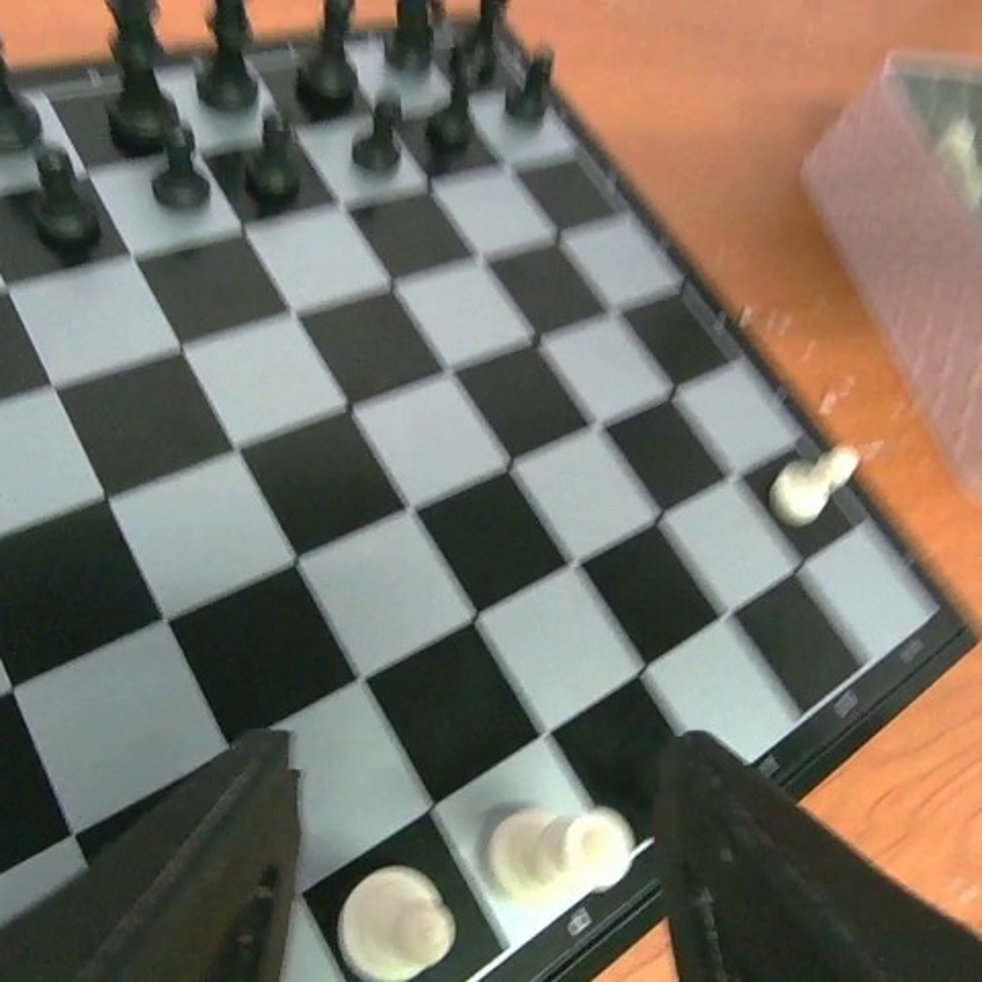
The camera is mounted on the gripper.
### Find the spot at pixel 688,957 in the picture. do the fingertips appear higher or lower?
higher

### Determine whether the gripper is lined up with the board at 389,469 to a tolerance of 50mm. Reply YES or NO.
YES

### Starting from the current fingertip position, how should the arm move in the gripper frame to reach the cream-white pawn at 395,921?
15mm to the left, 64mm down and 30mm forward

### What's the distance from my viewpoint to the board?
204mm

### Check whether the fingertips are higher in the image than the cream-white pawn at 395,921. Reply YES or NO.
YES

